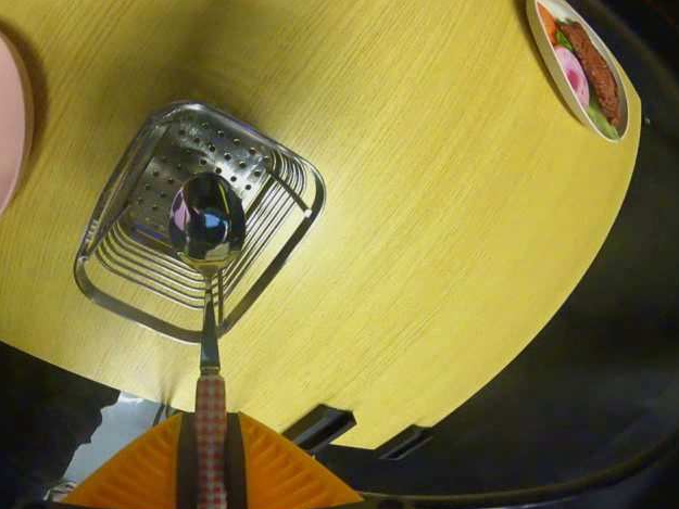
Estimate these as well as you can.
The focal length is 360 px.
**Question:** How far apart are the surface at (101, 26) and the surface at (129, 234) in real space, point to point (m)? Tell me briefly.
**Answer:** It comes to 0.168 metres.

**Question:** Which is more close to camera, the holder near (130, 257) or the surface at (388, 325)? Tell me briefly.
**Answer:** The holder near (130, 257) is nearer the lens.

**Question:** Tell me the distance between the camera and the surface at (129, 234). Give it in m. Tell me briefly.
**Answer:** The depth is 0.202 metres.

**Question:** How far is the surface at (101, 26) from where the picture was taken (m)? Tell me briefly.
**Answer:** It's about 0.141 metres away.

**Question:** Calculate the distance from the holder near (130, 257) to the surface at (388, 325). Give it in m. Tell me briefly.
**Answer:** I'd say 0.218 metres.

